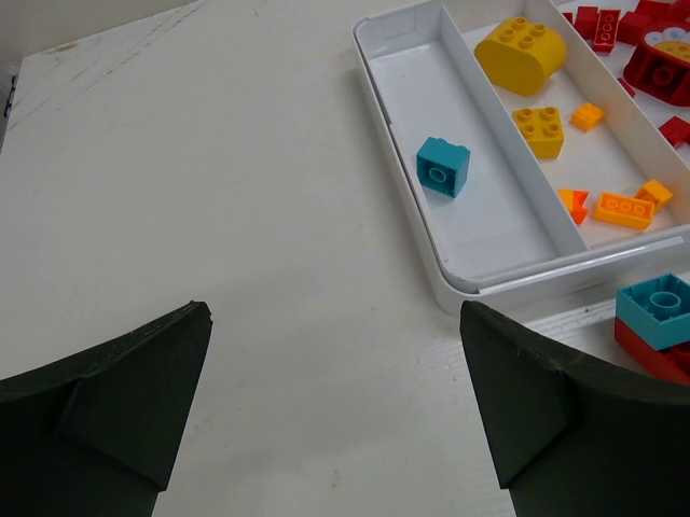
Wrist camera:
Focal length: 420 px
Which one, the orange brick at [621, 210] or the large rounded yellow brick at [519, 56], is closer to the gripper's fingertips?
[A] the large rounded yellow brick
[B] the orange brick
B
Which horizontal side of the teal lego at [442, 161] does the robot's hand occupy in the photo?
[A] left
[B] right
A
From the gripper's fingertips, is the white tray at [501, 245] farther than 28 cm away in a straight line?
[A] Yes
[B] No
B
